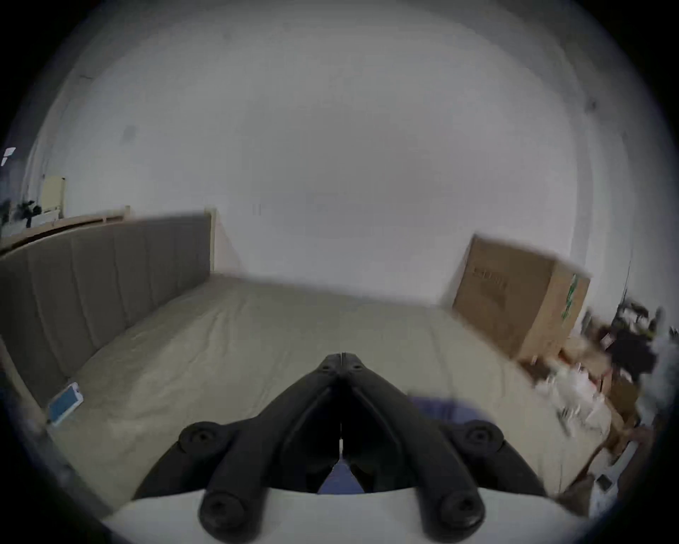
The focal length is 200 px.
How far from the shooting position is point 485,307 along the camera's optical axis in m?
0.88

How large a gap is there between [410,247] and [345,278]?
0.40 m

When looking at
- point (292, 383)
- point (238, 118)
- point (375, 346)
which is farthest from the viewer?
point (238, 118)

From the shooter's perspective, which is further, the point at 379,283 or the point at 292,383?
the point at 379,283

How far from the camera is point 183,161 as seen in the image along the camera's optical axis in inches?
34.26

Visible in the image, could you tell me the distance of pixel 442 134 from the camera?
0.87 meters

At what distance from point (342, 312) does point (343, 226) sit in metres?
0.45

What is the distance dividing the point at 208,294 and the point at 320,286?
59.2 cm

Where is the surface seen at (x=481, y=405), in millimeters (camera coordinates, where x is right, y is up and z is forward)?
(405, -378, 396)

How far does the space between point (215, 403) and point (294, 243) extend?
845 mm

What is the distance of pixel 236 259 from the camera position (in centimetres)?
105.7

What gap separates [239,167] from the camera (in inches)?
36.02

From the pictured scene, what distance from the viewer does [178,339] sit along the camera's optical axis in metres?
0.47

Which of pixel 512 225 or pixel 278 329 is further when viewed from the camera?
pixel 512 225

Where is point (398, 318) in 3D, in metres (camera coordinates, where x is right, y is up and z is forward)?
(0.267, -0.210, 0.877)

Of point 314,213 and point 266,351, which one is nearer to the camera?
point 266,351

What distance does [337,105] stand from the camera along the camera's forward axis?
0.84 metres

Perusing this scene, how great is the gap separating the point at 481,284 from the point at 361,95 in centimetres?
123.7

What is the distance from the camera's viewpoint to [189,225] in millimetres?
751

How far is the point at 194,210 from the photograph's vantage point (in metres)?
0.96

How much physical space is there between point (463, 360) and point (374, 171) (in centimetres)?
95.3

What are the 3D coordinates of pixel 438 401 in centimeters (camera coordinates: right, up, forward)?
(26.1, -34.2, 42.2)

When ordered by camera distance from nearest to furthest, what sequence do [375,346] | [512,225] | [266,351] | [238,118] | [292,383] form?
[292,383] → [266,351] → [375,346] → [238,118] → [512,225]
